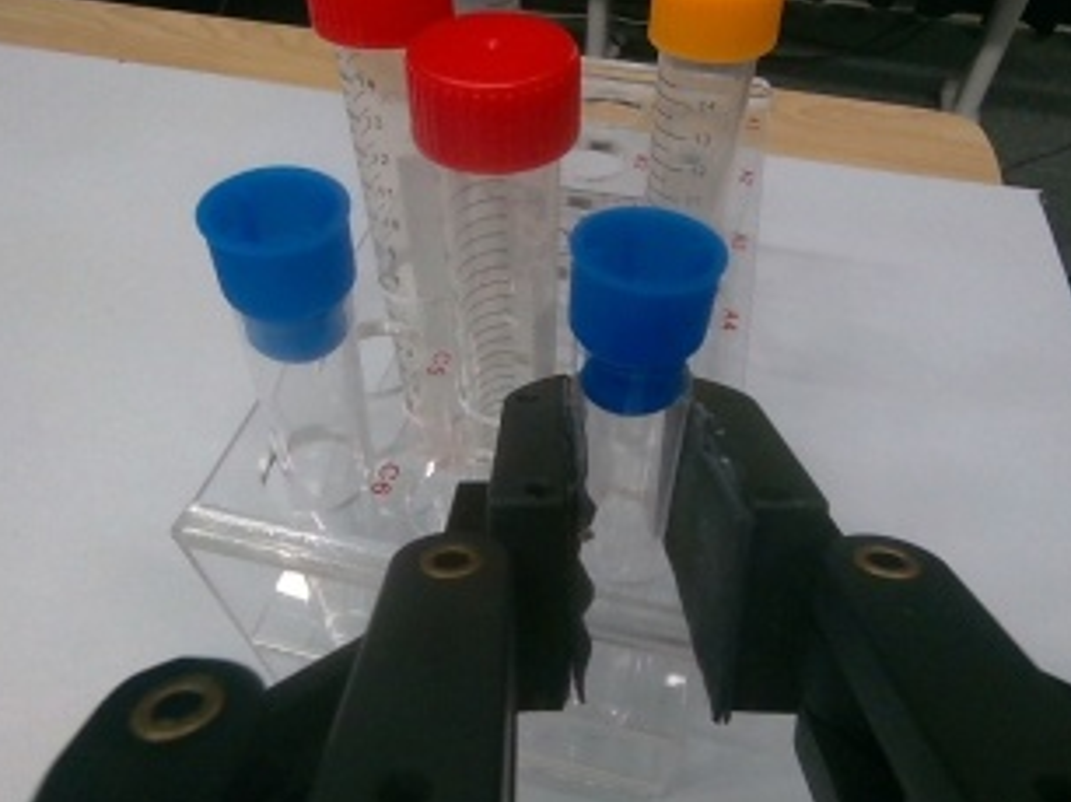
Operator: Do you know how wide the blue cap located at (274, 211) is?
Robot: 1.4 cm
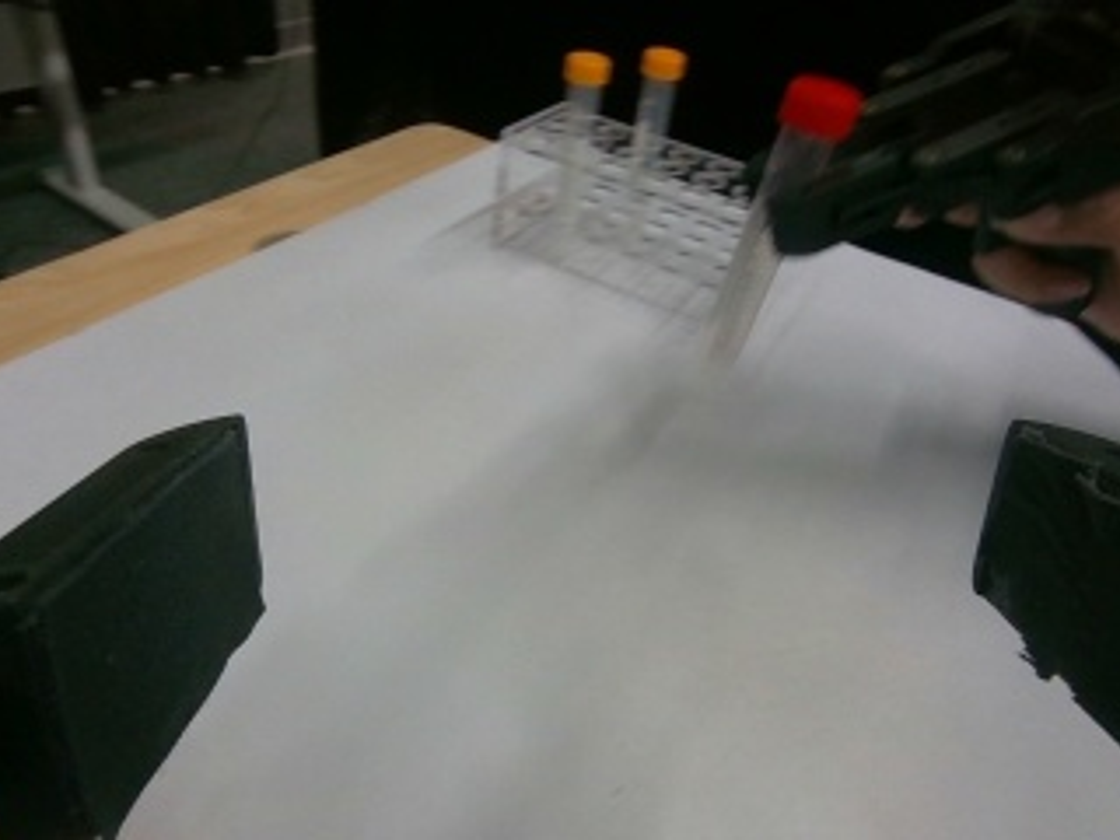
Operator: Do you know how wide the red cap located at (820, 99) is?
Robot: 2.1 cm
